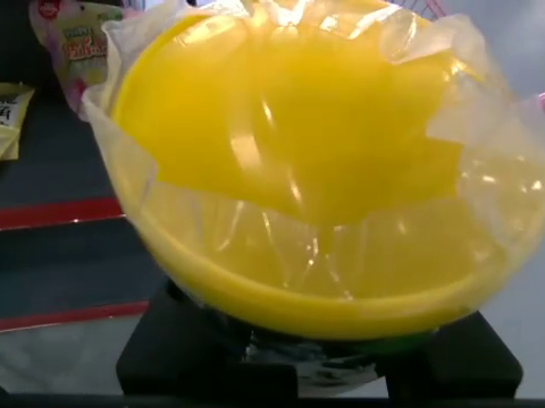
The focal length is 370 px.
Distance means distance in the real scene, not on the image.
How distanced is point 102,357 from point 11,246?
0.384 meters

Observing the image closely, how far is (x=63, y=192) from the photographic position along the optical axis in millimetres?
649

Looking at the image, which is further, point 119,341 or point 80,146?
point 119,341

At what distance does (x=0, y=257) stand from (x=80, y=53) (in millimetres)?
649

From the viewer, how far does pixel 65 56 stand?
64.2 cm

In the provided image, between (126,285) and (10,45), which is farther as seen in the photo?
(126,285)

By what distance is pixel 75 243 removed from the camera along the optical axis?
100.6cm

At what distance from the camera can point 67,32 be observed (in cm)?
62.6

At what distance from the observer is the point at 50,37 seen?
0.633 m

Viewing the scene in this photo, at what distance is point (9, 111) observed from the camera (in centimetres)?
70.2

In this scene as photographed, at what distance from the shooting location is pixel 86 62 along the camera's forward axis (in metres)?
0.648

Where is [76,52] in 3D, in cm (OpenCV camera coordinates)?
(-33.5, -25.9, 63.9)

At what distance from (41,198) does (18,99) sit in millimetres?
232

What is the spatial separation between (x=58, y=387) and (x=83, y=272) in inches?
11.23

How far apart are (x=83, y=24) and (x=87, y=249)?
59.4cm

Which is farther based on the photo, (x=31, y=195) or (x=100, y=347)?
(x=100, y=347)

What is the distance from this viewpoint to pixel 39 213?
645 mm

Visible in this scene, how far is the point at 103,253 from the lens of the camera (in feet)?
3.266

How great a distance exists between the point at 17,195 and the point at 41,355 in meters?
0.538

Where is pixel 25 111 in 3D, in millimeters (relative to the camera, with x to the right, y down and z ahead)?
(-472, -177, 713)

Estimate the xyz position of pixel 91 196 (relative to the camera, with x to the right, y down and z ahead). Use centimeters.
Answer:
(-31.3, -1.2, 64.8)
